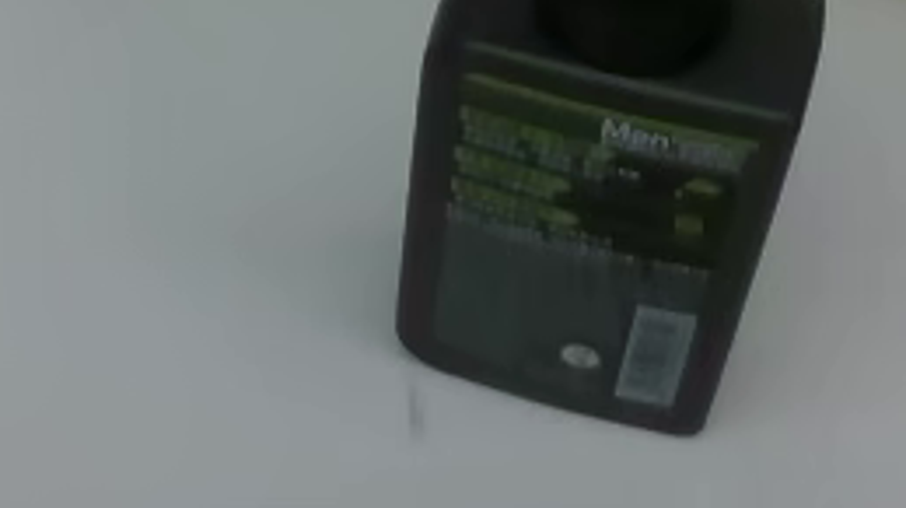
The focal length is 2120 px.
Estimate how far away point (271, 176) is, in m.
0.453
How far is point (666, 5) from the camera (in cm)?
33.6
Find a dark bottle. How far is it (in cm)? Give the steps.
Pixel: (620, 75)
Opposite edges: (424, 66), (794, 139)
Apparent span = √((794 - 424)² + (139 - 66)²) = 377 px
Physical span ≈ 6.1 cm
Distance = focal length · physical span / apparent span = 2120 · 6.1 / 377 = 34.3 cm
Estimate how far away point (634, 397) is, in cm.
40.6
